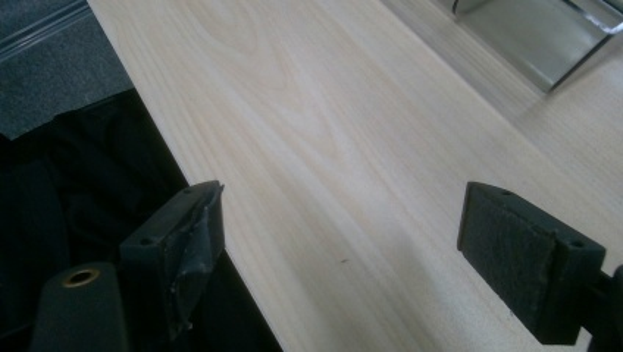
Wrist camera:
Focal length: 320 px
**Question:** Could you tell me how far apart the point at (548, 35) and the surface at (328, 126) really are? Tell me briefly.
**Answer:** About 4.8 inches.

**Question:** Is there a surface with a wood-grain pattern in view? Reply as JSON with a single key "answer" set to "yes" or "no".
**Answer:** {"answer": "yes"}

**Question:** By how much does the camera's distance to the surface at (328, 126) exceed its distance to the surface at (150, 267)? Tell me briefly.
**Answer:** Close to 3.5 inches.

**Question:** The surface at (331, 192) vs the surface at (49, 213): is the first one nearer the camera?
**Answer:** yes

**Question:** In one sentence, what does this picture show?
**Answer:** Two dark gripper fingers are seen above a pale wood-grain surface, with a metallic-looking object at the top right and dark fabric at the left.

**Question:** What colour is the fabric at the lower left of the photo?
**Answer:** Black

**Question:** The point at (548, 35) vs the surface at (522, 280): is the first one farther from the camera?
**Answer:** yes

